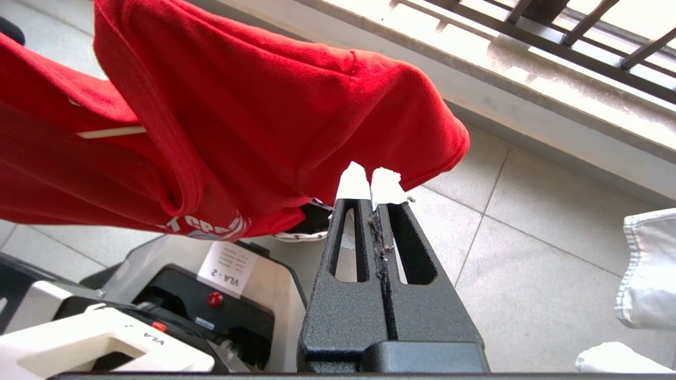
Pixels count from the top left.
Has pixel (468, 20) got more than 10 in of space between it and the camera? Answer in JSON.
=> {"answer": true}
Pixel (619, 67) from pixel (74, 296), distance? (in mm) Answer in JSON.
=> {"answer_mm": 1006}
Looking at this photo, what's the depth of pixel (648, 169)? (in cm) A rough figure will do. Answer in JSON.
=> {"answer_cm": 76}
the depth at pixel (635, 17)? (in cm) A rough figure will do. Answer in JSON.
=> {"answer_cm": 62}
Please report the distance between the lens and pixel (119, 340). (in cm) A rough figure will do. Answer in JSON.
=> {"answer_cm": 42}
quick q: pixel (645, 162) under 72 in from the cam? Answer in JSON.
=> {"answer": true}
